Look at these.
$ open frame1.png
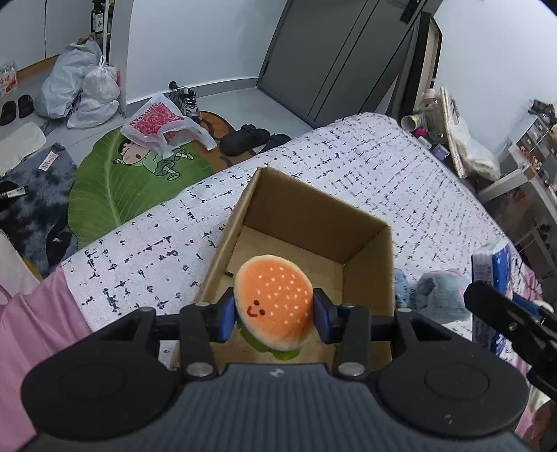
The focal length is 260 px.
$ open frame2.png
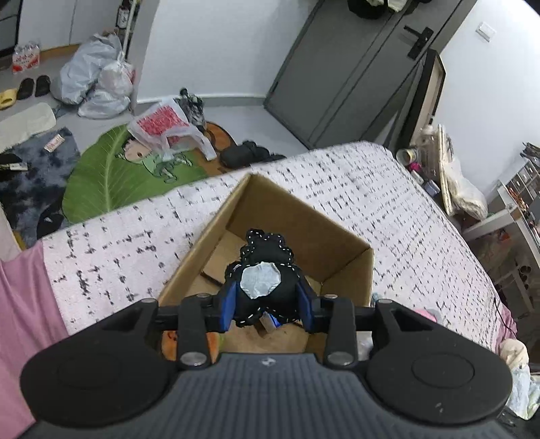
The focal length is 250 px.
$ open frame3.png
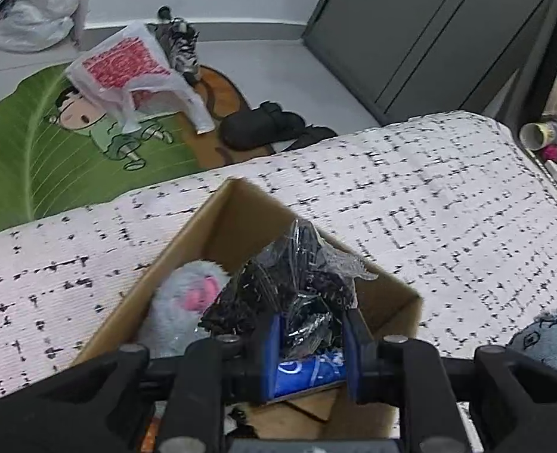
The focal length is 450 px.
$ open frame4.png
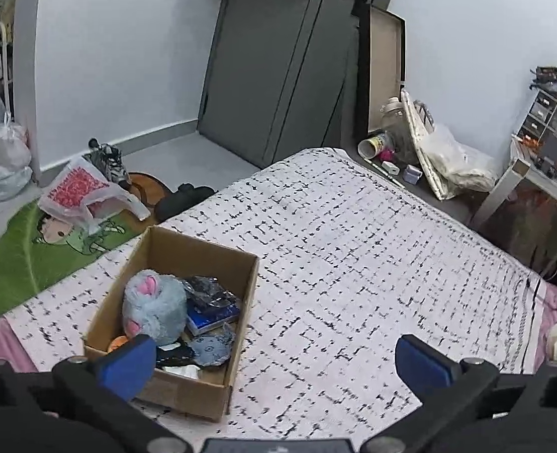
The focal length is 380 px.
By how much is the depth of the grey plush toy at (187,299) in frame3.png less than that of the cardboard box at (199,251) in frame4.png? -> 0.234 m
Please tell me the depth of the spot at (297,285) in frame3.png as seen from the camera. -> 0.148 m
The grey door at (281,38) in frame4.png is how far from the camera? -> 1.490 m
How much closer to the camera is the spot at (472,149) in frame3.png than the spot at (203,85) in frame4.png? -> 1.166 m
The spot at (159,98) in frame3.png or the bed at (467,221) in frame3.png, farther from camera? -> the spot at (159,98) in frame3.png
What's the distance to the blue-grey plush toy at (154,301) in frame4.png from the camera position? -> 0.409 m
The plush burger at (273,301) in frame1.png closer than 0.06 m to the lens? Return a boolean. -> false
